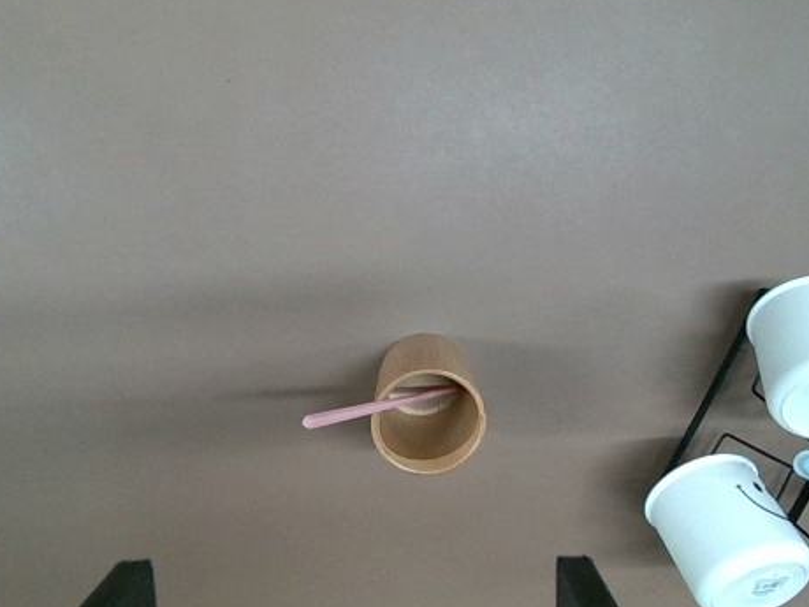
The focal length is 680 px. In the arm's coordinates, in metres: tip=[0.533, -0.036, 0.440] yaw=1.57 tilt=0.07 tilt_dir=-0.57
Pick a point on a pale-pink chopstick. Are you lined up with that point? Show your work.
Pale-pink chopstick: at (364, 409)
Spot straight below the gripper: (404, 298)
Gap right in the picture ≈ -0.026 m
Gap up in the picture ≈ -0.060 m
Picture right, in the arm's axes = (cos(yaw), sin(yaw)) = (cos(1.57), sin(1.57)) = (0.001, 1.000)
Picture up, in the arm's axes = (-sin(yaw), cos(yaw)) = (-1.000, 0.001)
Move = gap right * picture right + gap up * picture up = -0.026 * (0.001, 1.000) + (-0.060) * (-1.000, 0.001) = (0.060, -0.026) m
Target = tip + move = (0.533, -0.036) + (0.060, -0.026) = (0.593, -0.062) m
Distance to move = sqrt(0.060^2 + (-0.026)^2) = 0.065 m
Lined up (within 0.02 m)? 0.065 >= 0.02, so no
